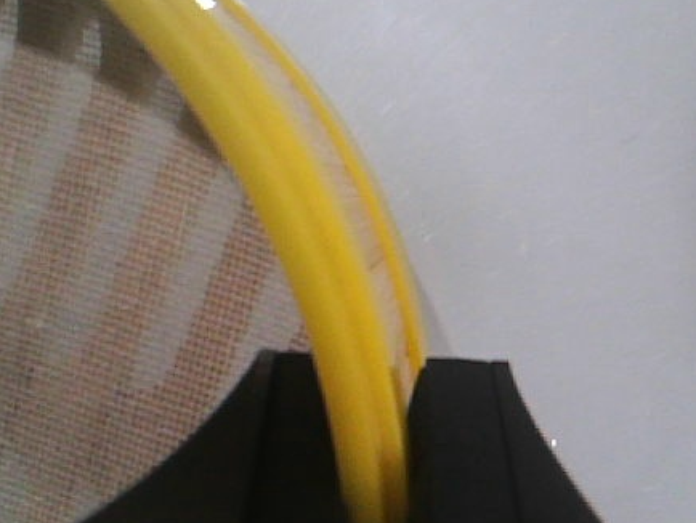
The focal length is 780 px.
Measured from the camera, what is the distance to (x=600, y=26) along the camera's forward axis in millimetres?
193

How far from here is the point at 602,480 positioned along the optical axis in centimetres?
19.8

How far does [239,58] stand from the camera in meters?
0.10

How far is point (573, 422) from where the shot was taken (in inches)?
7.81

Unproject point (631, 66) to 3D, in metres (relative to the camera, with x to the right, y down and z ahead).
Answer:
(0.070, -0.048, 0.192)

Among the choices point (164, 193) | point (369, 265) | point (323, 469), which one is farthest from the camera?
point (369, 265)

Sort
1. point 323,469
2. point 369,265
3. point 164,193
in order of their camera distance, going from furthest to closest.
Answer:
point 369,265 > point 164,193 > point 323,469

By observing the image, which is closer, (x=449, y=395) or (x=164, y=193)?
(x=449, y=395)

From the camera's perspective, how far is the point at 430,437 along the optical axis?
95 millimetres

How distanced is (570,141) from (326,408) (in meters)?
0.12

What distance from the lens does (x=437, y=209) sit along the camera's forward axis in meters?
0.20

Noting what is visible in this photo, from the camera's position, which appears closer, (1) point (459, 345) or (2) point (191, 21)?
(2) point (191, 21)

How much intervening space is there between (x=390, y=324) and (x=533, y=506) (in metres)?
0.11

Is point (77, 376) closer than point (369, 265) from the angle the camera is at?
Yes

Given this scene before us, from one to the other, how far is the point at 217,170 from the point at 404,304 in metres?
0.07

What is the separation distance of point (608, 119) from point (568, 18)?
2.7cm

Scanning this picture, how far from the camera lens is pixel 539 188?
19.7 centimetres

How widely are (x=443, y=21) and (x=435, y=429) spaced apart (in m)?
0.13

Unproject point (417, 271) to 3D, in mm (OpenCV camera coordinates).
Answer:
(18, 3, 202)

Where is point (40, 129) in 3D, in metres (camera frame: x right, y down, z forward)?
(-0.060, -0.026, 0.158)

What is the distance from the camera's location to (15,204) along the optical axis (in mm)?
159

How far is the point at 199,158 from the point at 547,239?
93 mm

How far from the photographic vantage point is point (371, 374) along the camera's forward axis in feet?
0.31
